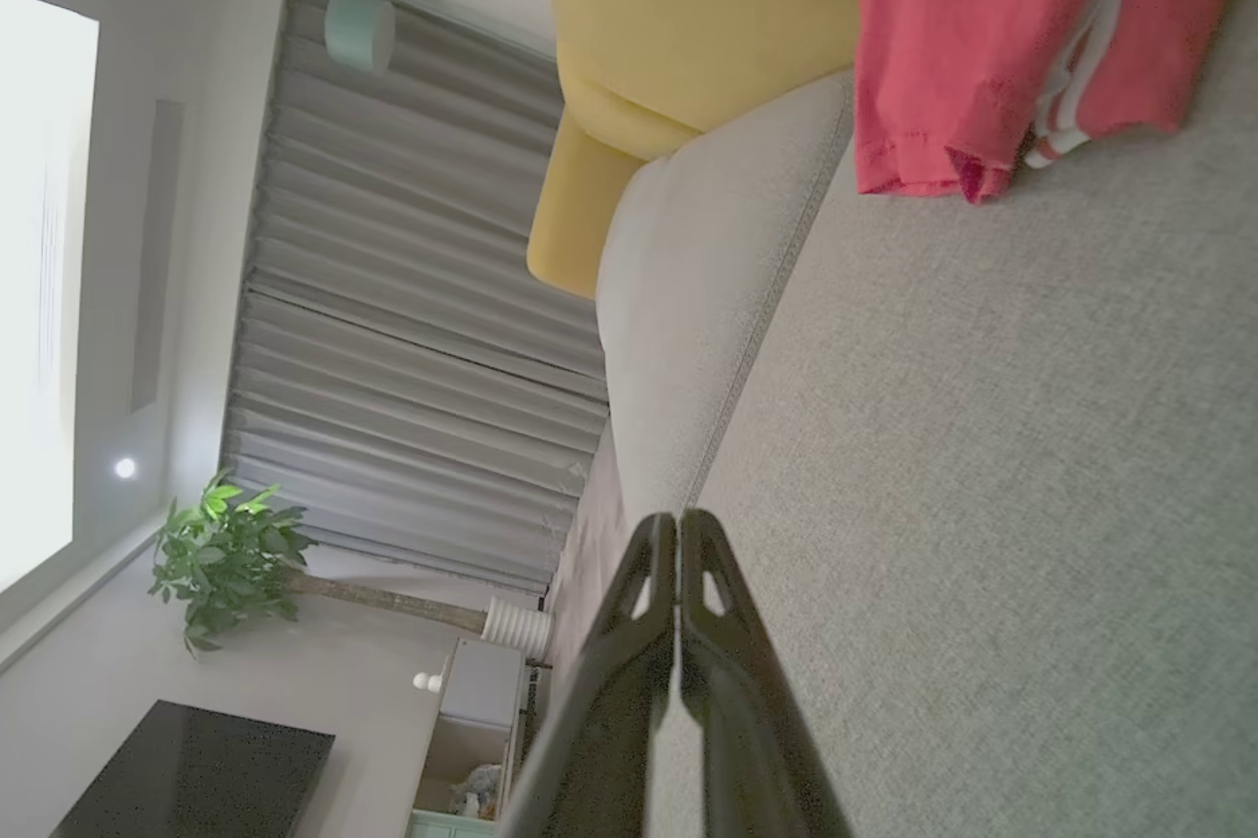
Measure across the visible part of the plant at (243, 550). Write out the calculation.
Real span ≈ 69.5 cm
Edges: (152, 586), (297, 530)
Apparent span = √((297 - 152)² + (586 - 530)²) = 155 px
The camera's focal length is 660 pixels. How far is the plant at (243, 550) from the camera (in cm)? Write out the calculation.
Depth = focal length × real span / apparent span = 660 × 69.5 / 155 = 295.9 cm
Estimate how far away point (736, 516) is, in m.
0.353
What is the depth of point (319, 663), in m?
3.188
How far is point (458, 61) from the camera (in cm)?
318.4
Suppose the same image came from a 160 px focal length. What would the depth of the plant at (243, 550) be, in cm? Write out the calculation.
Depth = focal length × real span / apparent span = 160 × 69.5 / 155 = 71.7 cm
